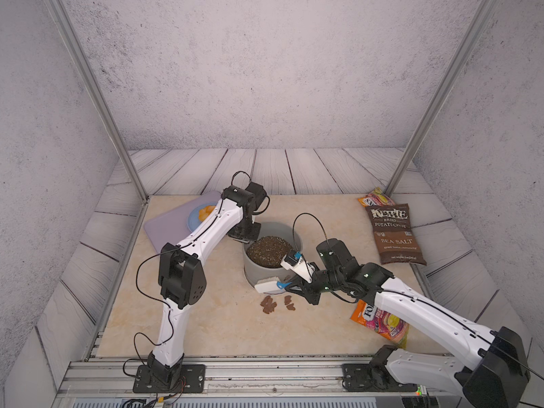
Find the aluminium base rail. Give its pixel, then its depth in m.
(355, 376), 0.743 m
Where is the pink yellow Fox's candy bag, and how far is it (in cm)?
(388, 326), 81.7 cm
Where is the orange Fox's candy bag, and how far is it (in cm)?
(377, 198), 117.7 cm
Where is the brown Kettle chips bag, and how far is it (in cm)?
(395, 241), 103.4 cm
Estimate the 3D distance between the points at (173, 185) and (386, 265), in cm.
97.8
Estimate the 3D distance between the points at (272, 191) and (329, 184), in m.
0.272
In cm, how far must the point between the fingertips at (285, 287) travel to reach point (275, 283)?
3.4
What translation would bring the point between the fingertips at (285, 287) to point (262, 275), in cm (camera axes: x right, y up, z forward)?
-6.6, 2.4, 5.0
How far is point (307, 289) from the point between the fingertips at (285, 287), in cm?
10.8
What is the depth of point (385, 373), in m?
0.642
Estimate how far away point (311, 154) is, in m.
1.096
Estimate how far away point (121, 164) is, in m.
1.081
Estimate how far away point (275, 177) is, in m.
1.189
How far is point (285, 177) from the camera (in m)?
1.190
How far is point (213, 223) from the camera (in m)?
0.590
